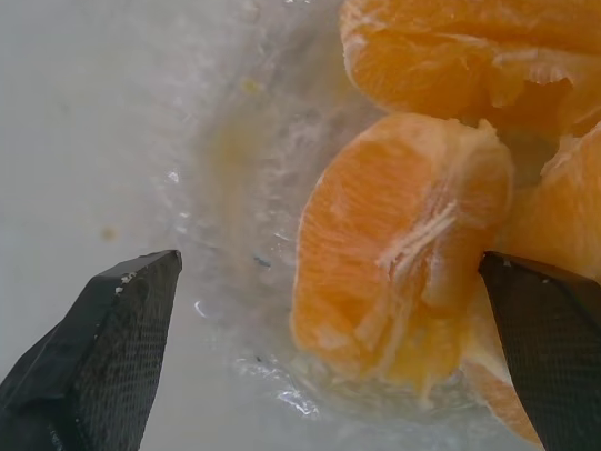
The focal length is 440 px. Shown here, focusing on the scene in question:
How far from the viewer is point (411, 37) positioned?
0.085 meters

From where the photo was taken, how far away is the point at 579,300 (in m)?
0.071

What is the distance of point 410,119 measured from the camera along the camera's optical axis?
8.9 centimetres

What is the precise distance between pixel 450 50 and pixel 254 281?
0.079m

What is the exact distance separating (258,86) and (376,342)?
0.073m

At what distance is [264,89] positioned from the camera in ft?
0.389

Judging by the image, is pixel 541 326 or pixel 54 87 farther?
pixel 54 87

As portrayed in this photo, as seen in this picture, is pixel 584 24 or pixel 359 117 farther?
pixel 359 117

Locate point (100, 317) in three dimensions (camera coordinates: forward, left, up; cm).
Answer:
(6.4, 3.0, -1.4)

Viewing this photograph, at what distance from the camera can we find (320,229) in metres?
0.096

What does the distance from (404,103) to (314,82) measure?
3.1 cm

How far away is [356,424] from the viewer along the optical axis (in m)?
0.133

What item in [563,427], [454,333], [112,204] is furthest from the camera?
[112,204]

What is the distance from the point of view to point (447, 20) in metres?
0.083

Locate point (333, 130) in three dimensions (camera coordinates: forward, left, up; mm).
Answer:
(119, -9, 26)

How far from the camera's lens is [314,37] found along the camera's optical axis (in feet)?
0.375

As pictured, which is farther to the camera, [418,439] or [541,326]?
[418,439]

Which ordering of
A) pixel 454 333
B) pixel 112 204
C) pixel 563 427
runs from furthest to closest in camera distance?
pixel 112 204, pixel 454 333, pixel 563 427

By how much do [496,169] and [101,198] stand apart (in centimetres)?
10.8

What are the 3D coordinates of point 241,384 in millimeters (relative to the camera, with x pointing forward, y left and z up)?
(135, 18, -50)

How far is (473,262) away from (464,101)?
0.035 meters

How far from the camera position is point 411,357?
0.332 feet
